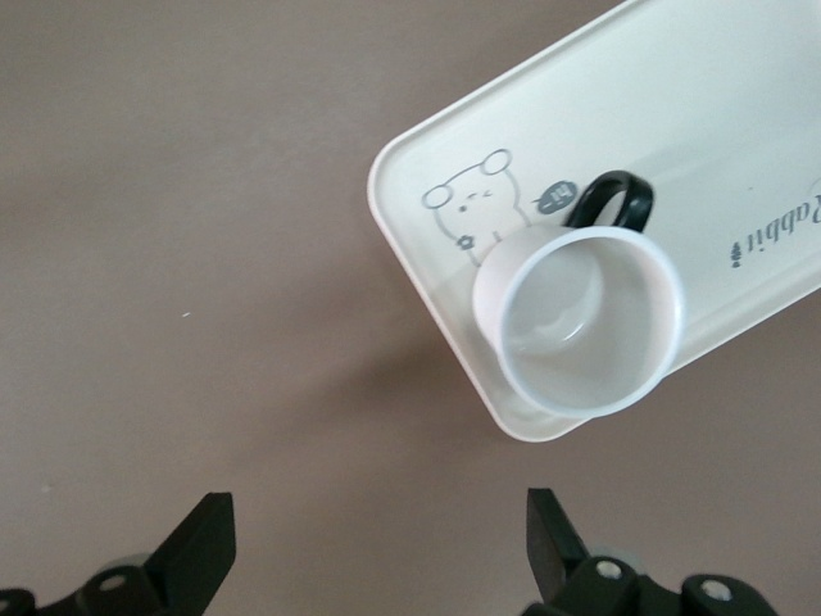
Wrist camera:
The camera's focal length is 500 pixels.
Straight-line from the fingertips, is the tray at pixel (694, 95) at most 10 cm away? Yes or no?

No.

gripper right or left of the black handle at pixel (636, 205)?

Left.

Which side of the cup are the jaws on in the picture, left or right?

Left.

